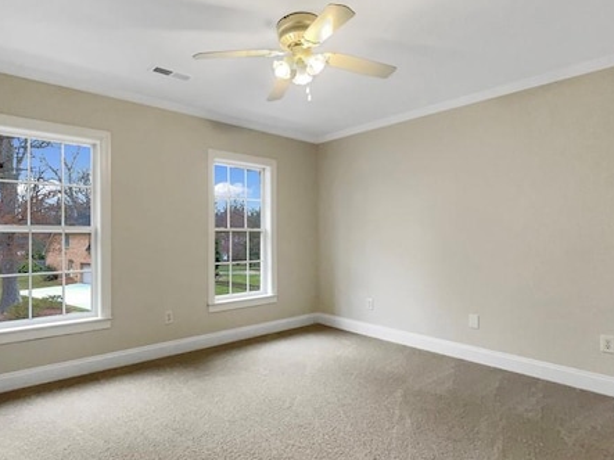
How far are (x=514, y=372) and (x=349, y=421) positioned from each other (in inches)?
74.3

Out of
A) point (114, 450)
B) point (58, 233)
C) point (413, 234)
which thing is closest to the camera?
point (114, 450)

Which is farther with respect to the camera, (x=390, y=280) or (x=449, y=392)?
(x=390, y=280)

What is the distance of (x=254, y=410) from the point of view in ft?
8.78

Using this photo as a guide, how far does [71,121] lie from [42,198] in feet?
2.33

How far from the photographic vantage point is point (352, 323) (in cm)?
497

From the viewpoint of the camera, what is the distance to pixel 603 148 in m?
3.36

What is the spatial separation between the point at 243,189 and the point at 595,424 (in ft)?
12.1

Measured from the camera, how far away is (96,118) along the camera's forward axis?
11.0ft

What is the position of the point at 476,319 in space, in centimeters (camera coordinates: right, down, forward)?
(157, 86, 399)

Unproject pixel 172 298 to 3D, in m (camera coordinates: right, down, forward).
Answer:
(-1.38, 0.70, 3.85)

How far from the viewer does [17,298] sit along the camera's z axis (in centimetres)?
294

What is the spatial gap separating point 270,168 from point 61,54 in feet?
8.49

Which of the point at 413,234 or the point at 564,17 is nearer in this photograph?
the point at 564,17

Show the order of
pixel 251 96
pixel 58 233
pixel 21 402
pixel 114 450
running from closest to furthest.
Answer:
pixel 114 450 → pixel 21 402 → pixel 58 233 → pixel 251 96

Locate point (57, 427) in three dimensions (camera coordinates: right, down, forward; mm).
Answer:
(-1576, 1245, 2283)

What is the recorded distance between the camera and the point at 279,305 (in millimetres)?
4915

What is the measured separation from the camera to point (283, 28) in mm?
2351

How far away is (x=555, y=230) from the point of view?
3564 millimetres

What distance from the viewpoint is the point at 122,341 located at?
347 cm

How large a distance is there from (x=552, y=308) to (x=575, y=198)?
2.98 ft

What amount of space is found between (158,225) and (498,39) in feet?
10.3

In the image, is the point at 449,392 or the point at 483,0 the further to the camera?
the point at 449,392
